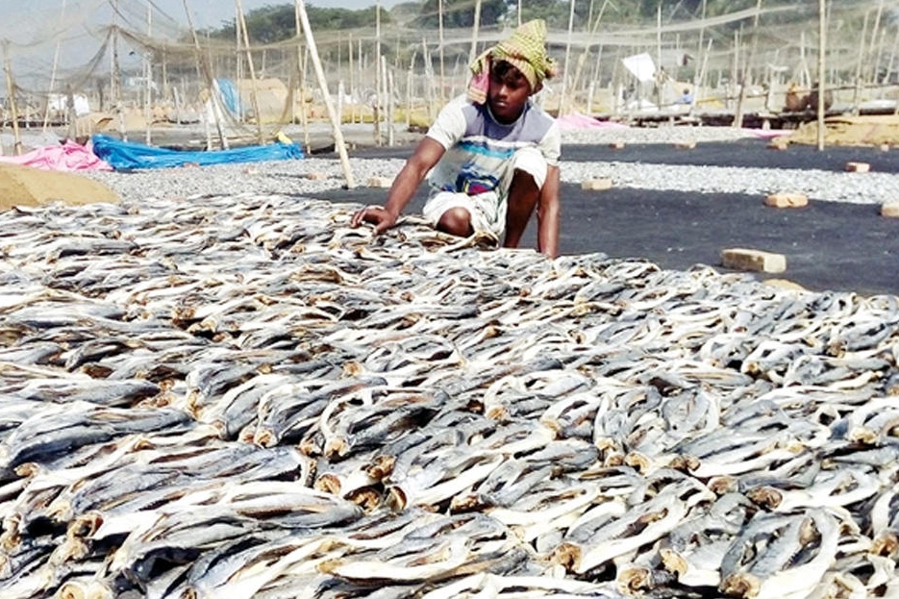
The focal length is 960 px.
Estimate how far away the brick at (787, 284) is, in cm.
632.6
